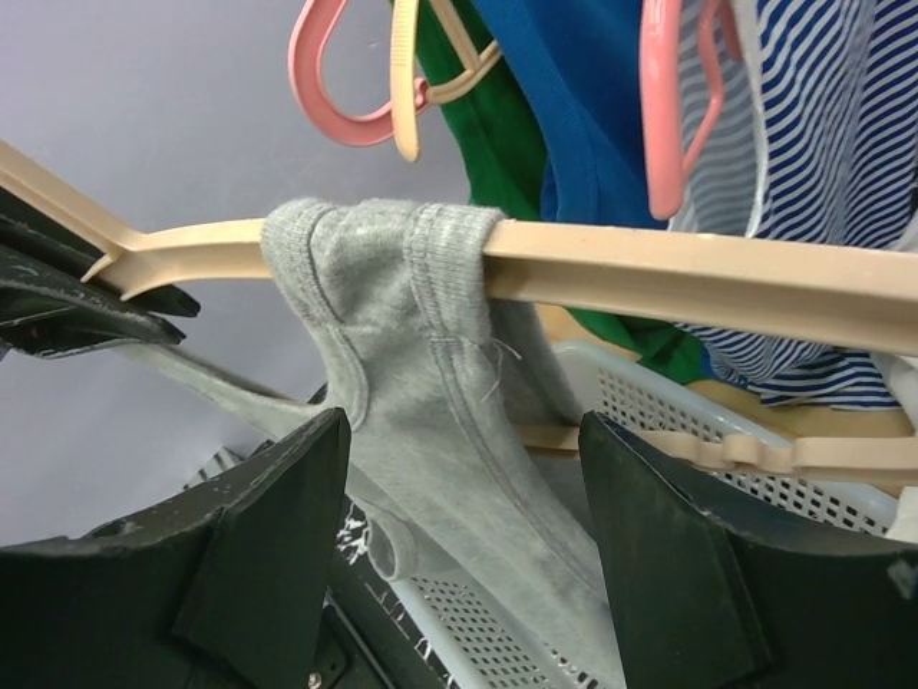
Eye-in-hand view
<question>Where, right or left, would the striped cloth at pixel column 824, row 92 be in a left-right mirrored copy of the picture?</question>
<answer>Left.</answer>
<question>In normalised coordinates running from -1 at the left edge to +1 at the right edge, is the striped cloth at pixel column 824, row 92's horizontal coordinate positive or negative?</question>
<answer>Positive.</answer>
